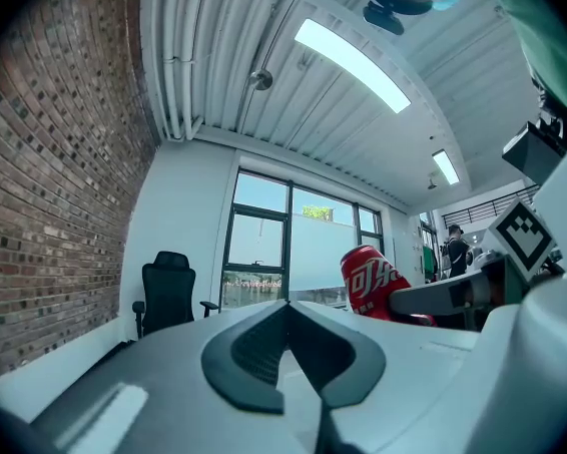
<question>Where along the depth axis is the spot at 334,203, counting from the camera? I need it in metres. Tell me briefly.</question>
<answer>Estimated at 3.01 m.</answer>
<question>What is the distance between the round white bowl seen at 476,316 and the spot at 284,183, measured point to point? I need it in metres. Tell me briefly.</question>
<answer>I don't see any round white bowl in this image.</answer>
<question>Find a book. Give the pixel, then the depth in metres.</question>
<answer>I can't spot any book.</answer>
